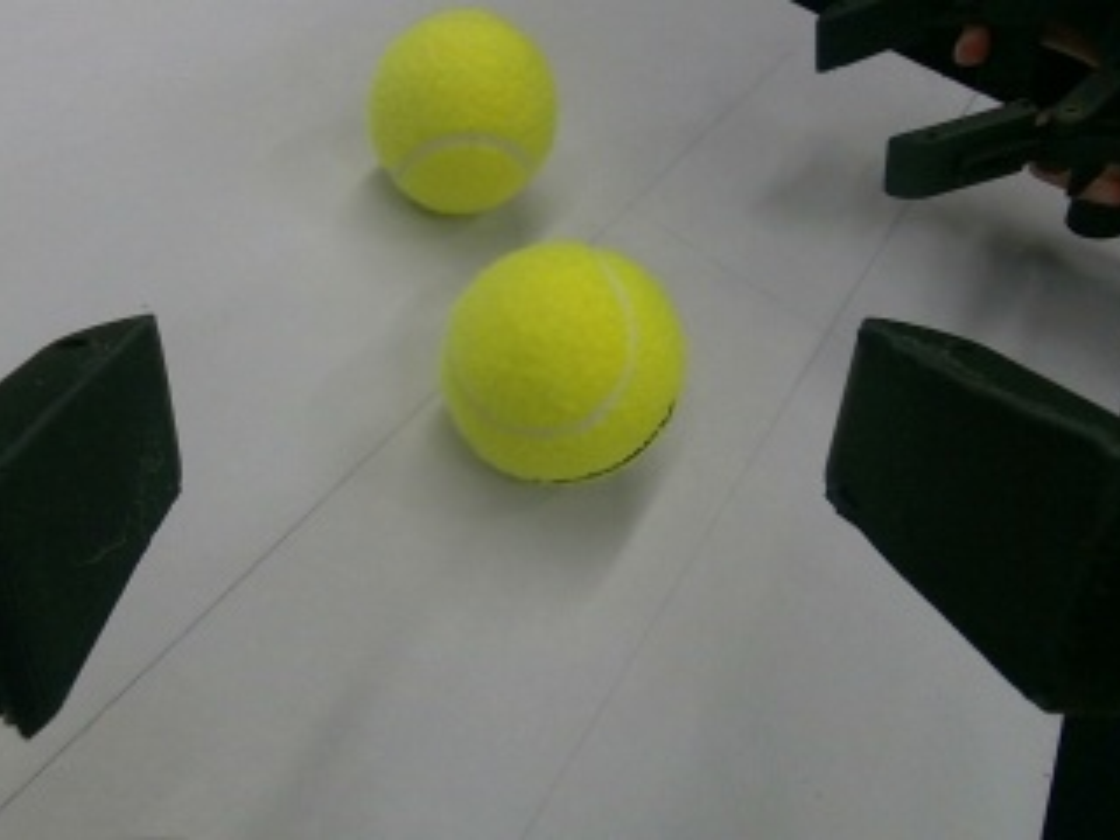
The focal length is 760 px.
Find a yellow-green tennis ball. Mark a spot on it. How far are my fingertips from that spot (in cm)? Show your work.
Where the fingertips would meet: at (488, 387), depth ≈ 10.8 cm
Yellow-green tennis ball: at (463, 103), depth ≈ 23.8 cm
Forward = object depth − fingertip depth = 23.8 − 10.8 = 13.0 cm
Right of the fingertips ≈ -0.2 cm
Down from the fingertips ≈ -9.5 cm
Total distance = √(forward² + right² + down²) = √(13.0² + (-0.2)² + (-9.5)²) = 16.1 cm
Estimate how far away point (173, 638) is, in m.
0.182
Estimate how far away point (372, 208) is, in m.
0.281
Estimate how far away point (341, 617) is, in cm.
19.3
